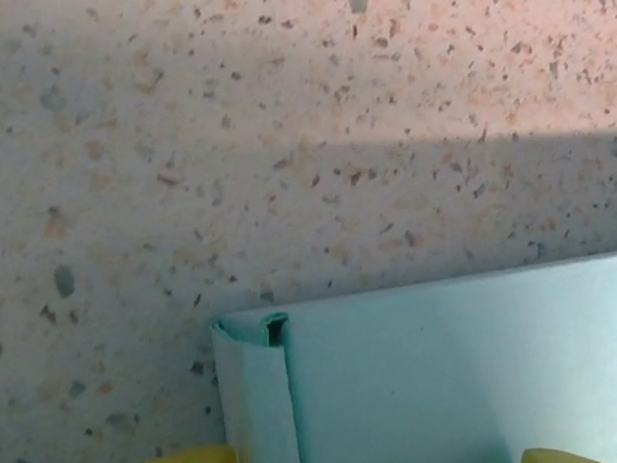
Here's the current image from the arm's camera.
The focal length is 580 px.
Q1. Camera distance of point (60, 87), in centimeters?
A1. 11.5 cm

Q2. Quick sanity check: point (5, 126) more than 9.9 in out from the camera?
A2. no

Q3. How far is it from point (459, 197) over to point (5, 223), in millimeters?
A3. 94 mm

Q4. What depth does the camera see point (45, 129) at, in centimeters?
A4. 11.3 cm

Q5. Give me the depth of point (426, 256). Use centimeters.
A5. 13.3 cm

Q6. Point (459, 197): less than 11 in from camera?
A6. yes

